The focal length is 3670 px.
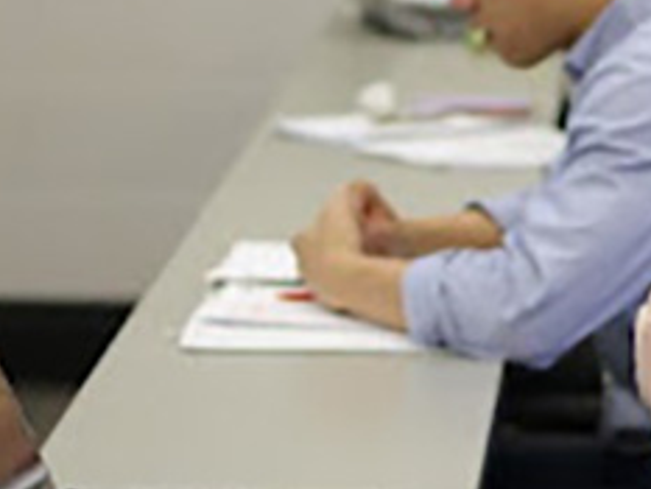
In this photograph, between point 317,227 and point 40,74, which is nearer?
point 317,227

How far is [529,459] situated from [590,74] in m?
0.44

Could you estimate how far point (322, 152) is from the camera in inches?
194

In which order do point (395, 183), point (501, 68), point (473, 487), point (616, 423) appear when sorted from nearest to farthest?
point (473, 487), point (616, 423), point (395, 183), point (501, 68)

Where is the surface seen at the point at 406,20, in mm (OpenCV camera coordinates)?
(132, -364, 5983)

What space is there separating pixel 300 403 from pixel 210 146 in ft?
10.6

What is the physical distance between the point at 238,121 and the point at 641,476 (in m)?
2.95

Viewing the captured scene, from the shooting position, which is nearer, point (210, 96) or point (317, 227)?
point (317, 227)

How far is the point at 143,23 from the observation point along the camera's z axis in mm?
6508

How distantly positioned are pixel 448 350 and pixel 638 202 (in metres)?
0.24

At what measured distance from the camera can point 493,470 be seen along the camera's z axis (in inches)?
151

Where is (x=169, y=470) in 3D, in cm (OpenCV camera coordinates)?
(-13, 19, 312)

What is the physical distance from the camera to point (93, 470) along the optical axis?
10.2ft

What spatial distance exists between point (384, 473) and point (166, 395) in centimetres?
36

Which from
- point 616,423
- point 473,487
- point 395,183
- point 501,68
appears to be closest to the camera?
point 473,487

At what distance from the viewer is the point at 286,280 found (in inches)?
154

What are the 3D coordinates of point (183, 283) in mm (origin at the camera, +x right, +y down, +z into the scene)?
(-153, 42, 3960)

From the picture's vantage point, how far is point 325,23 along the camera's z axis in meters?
6.32

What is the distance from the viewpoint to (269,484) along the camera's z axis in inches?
121

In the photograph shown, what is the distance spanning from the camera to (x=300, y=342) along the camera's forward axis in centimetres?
361

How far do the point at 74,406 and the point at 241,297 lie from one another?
493mm

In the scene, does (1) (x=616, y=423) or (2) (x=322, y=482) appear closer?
(2) (x=322, y=482)

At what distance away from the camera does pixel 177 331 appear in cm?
369
